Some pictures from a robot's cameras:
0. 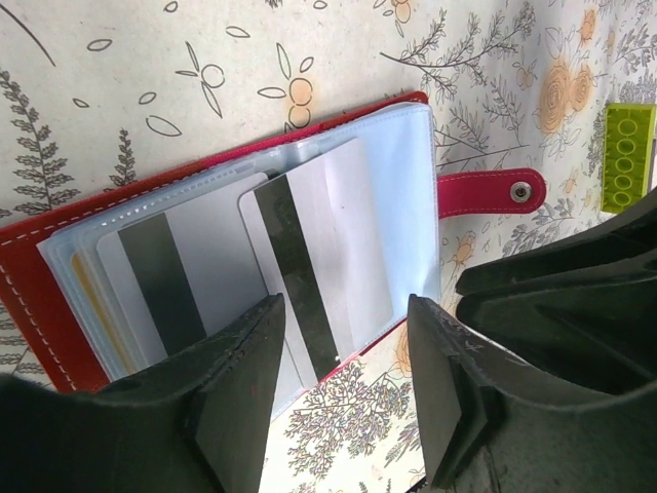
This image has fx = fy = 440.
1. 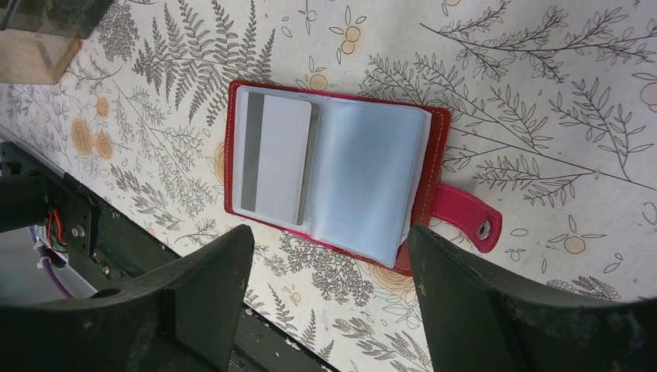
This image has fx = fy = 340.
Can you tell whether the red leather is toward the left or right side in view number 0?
Left

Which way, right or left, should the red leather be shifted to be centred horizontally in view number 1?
Left

